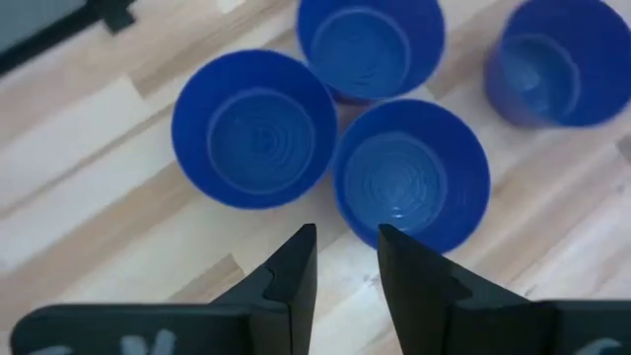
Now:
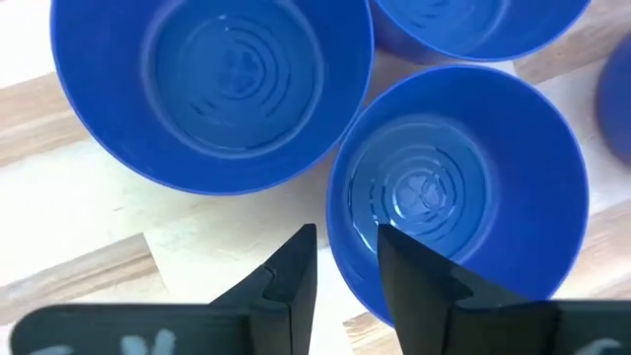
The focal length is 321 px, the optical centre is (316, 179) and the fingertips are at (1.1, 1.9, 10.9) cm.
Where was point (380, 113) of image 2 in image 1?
[352, 139]
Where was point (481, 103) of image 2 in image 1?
[410, 117]
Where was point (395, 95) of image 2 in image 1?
[354, 128]
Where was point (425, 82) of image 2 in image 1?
[369, 116]
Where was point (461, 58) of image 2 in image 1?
[387, 98]
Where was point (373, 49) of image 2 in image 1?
[334, 106]
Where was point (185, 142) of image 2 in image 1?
[241, 189]
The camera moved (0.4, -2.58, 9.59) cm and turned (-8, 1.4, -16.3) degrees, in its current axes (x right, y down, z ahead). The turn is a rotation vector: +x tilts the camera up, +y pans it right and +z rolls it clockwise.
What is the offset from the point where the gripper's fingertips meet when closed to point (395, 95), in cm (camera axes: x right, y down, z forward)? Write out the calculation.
Same point in image 1: (354, 128)
Lens distortion: small
With the camera's turn undone = (354, 128) rotated by (8, -1.4, 16.3) degrees = (367, 94)
Disparity in x = 367 - 395 = -28 px
Pixels from centre = 367 - 316 = 51 px
Depth = (focal length * move right - pixels from centre * move ahead) / disparity = (321 * 0.4 - 51 * 9.59) / (-28) = (128.4 - 489.09) / (-28) = -360.69 / (-28) = 12.9 cm
Right of the camera = (x - centre x) * depth / focal length = (395 - 316) * 12.9 / 321 = 3.2 cm
Down from the camera = (y - centre y) * depth / focal length = (95 - 179) * 12.9 / 321 = -3.4 cm
From the fingertips = (right, down, depth) - fingertips = (3.2, -3.4, 12.9) - (1.1, 1.9, 10.9) = (2.1, -5.3, 2.0) cm
Is that point where the fingertips would close? no
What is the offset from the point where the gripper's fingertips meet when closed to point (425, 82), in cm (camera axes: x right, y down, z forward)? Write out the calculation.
Same point in image 1: (369, 116)
Lens distortion: small
With the camera's turn undone = (369, 116) rotated by (8, -1.4, 16.3) degrees = (385, 86)
Disparity in x = 385 - 425 = -40 px
Pixels from centre = 385 - 316 = 69 px
Depth = (focal length * move right - pixels from centre * move ahead) / disparity = (321 * 0.4 - 69 * 9.59) / (-40) = (128.4 - 661.71) / (-40) = -533.31 / (-40) = 13.3 cm
Right of the camera = (x - centre x) * depth / focal length = (425 - 316) * 13.3 / 321 = 4.5 cm
Down from the camera = (y - centre y) * depth / focal length = (82 - 179) * 13.3 / 321 = -4.0 cm
From the fingertips = (right, down, depth) - fingertips = (4.5, -4.0, 13.3) - (1.1, 1.9, 10.9) = (3.4, -5.9, 2.4) cm
Is that point where the fingertips would close? no
